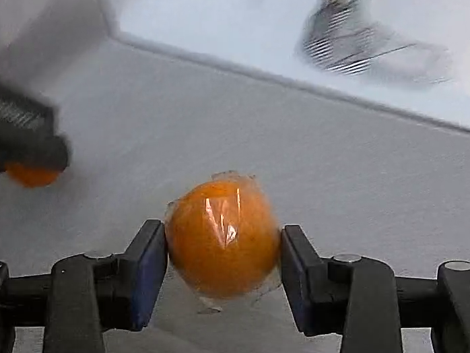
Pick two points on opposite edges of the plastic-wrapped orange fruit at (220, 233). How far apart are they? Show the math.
Real size ≈ 3.4 cm
Opposite edges: (199, 184), (247, 294)
Size in the image = √((247 - 199)² + (294 - 184)²) = 120 px
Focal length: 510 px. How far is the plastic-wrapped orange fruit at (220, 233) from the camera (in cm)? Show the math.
Depth = focal length × real size / size in the image = 510 × 3.4 / 120 = 14.4 cm
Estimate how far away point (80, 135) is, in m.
0.352
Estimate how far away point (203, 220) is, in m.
0.135
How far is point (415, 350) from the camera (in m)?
0.204
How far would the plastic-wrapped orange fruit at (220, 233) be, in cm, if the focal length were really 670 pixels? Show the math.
Depth = focal length × real size / size in the image = 670 × 3.4 / 120 = 19.0 cm
